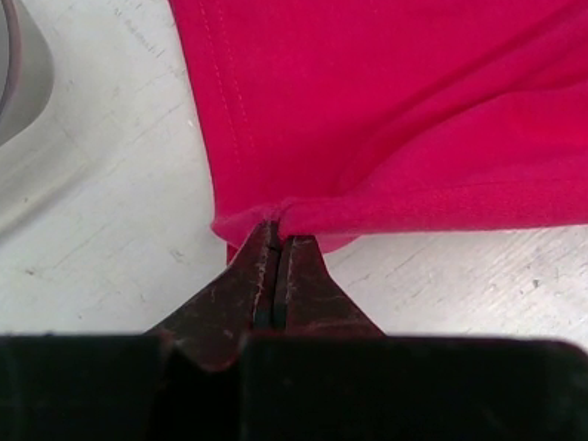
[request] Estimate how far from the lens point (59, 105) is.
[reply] 243mm.
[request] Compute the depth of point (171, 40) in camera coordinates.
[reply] 236mm.
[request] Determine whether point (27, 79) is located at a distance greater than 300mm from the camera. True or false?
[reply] False.
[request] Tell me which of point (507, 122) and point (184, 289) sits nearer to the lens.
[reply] Point (507, 122).
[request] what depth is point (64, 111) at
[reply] 243mm.
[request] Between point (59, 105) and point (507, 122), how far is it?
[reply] 181mm.
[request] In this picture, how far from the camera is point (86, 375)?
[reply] 35mm.
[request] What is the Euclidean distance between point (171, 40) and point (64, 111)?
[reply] 54mm.
